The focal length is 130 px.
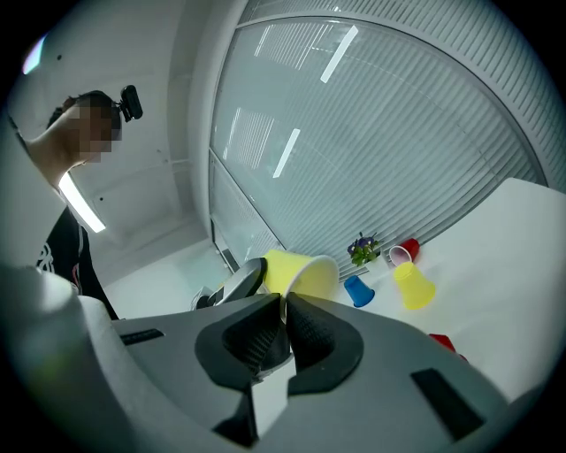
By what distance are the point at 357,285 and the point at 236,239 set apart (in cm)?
130.8

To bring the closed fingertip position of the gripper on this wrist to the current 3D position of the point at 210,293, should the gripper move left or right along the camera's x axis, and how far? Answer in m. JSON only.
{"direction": "left", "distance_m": 0.108}

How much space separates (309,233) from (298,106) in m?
0.57

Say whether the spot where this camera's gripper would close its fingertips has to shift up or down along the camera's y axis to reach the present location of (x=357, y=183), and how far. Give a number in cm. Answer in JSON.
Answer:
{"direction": "up", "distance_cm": 19.8}

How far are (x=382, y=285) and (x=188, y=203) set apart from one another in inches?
131.21

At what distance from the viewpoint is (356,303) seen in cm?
32.0

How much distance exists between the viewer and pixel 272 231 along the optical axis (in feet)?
2.83

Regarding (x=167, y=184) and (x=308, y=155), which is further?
(x=167, y=184)

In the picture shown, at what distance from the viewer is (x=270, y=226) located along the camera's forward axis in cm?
87.0

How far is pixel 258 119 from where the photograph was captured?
607mm

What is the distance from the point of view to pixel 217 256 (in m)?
2.49

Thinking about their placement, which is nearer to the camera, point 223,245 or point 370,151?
point 370,151

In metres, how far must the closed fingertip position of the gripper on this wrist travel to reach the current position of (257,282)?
0.03

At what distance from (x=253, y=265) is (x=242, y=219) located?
3.427 feet

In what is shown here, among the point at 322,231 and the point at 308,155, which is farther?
the point at 322,231

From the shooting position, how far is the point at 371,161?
355mm

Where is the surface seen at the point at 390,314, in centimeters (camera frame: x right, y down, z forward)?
(22.7, 18.9, 20.8)

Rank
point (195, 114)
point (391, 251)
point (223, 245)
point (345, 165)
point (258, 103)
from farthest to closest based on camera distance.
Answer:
point (223, 245) > point (195, 114) > point (258, 103) > point (345, 165) > point (391, 251)

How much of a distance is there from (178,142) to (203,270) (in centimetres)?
225.7

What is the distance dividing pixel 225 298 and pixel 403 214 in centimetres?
50.2

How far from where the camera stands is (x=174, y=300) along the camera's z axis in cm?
178.0

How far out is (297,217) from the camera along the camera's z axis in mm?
675

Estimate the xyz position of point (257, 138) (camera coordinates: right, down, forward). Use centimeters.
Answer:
(-14.5, -48.9, 66.6)

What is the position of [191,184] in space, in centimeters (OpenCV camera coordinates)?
(-179.0, -80.0, 223.8)

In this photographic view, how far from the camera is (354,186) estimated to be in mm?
428

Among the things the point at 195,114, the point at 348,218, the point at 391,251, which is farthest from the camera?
the point at 195,114

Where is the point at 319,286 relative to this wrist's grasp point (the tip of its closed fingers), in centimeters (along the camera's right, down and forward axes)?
(4.3, 0.8, 2.0)
